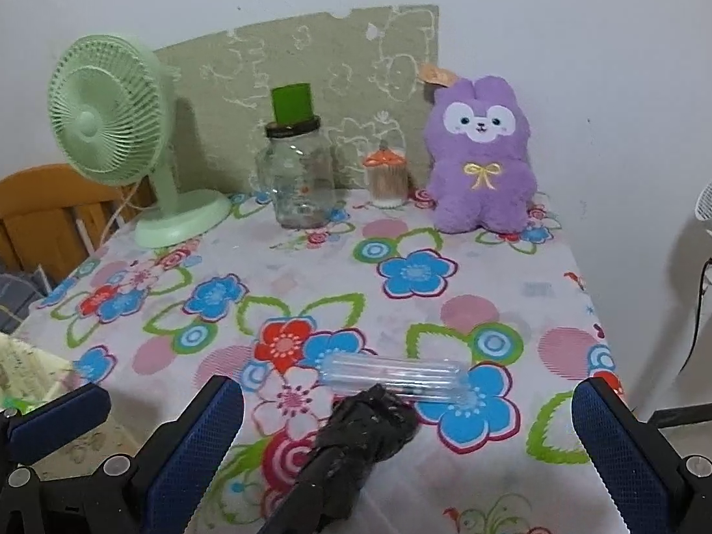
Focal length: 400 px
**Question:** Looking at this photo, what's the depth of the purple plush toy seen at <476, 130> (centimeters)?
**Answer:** ~47.3 centimeters

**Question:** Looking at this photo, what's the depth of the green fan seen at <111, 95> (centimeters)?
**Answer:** ~35.4 centimeters

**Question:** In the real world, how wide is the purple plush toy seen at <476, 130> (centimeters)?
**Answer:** ~12.2 centimeters

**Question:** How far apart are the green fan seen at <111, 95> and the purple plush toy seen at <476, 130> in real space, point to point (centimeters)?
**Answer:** ~46.0 centimeters

